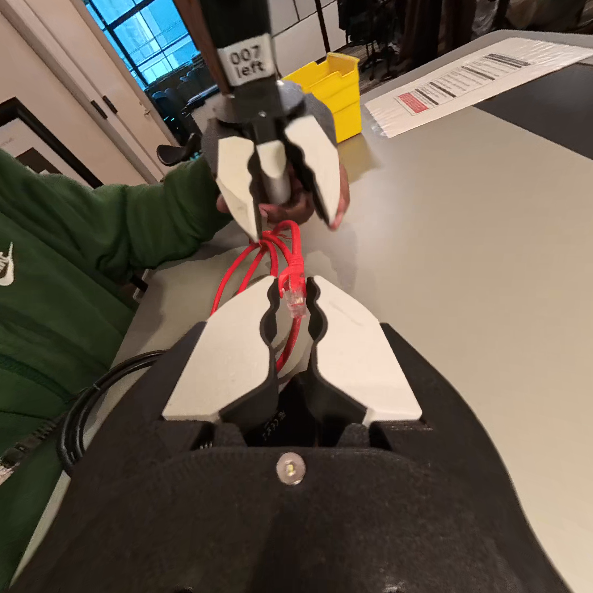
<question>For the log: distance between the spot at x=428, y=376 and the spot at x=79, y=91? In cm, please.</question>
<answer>~356.1 cm</answer>
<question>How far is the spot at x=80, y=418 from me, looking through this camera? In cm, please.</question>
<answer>The depth is 18.6 cm.</answer>
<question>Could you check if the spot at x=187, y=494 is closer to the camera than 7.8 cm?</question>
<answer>yep</answer>
